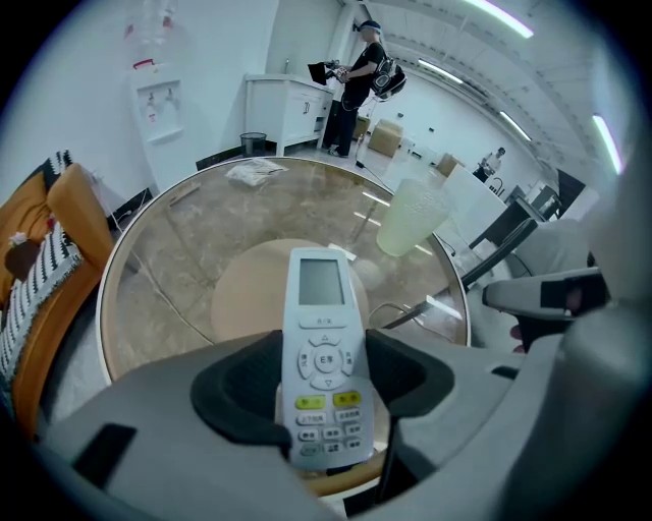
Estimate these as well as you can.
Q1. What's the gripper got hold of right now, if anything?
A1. a white remote control

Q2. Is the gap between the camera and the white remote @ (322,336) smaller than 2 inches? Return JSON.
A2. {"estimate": false}

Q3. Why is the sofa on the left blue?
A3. It isn't blue, the sofa on the left is orange-brown.

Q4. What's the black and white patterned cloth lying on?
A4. It's lying on the orange-brown sofa at the left.

